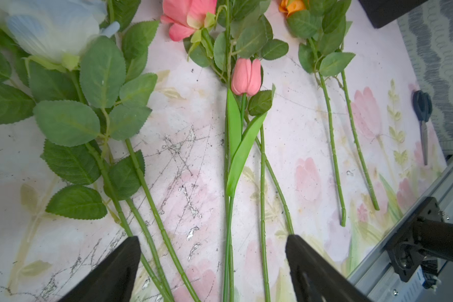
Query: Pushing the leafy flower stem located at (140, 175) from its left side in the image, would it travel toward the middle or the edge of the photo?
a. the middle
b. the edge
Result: a
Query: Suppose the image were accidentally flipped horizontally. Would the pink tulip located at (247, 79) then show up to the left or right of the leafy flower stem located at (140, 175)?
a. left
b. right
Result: a
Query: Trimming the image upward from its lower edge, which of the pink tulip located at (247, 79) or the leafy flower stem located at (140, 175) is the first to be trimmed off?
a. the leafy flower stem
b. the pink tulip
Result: a
